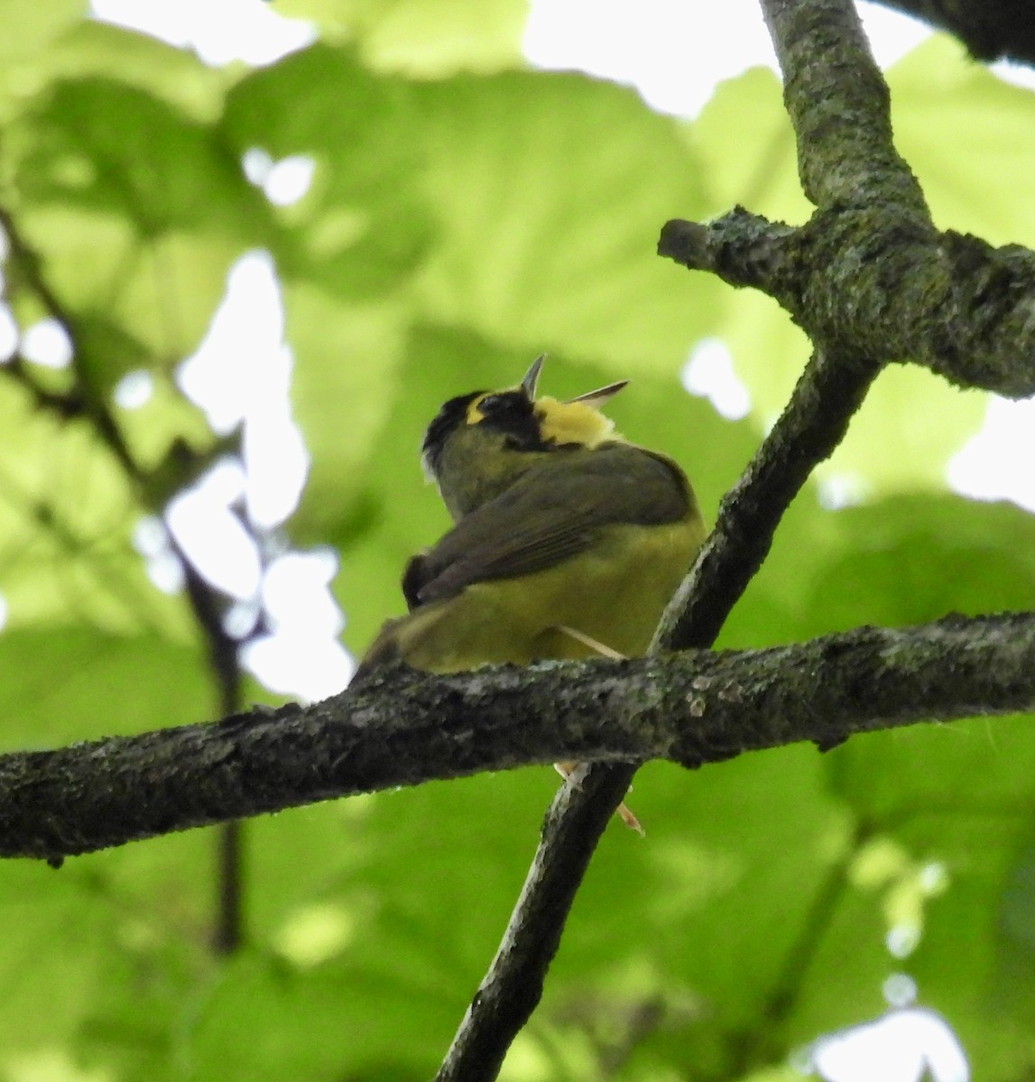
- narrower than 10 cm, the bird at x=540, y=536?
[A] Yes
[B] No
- [A] Yes
